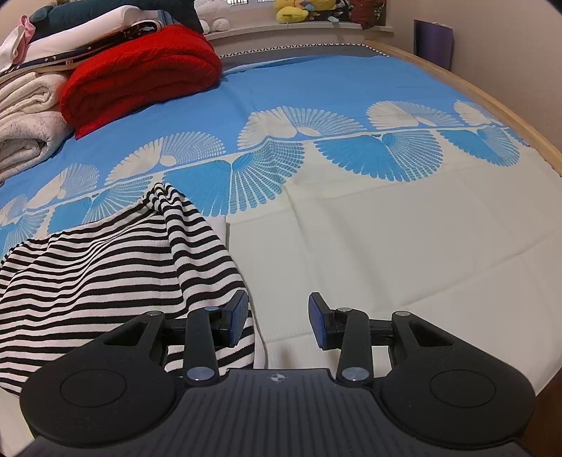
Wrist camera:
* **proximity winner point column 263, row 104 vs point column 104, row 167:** Point column 104, row 167
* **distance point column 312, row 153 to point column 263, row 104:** 26.9 centimetres
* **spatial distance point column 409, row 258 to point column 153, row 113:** 79.2 centimetres
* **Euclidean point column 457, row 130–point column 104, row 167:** 87.1 centimetres
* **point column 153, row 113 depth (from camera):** 68.9 centimetres
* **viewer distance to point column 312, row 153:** 45.3 centimetres
